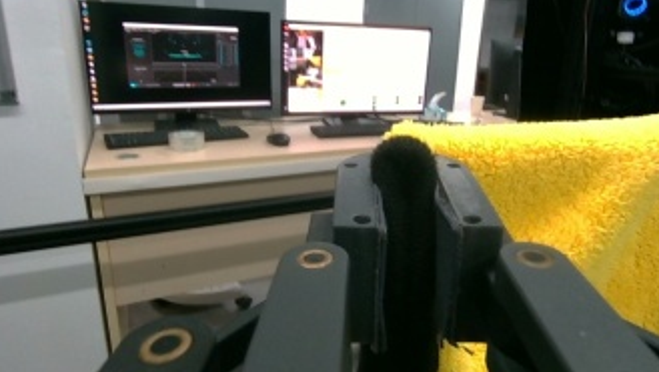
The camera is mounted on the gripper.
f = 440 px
the depth at the towel at (579,197)? Roughly is fine. Write numbers in words.
fourteen centimetres
Is point (279,193) in excess of 86 centimetres from the lens? Return a boolean.
true
Give an estimate of the distance between the towel at (579,197) and point (93,273). Roughly is fine. Write numbers in words.
one hundred twenty-eight centimetres
Guess how far point (365,5) is from the lens. Roughly is fine. Write numbers in words.
four hundred thirty-four centimetres
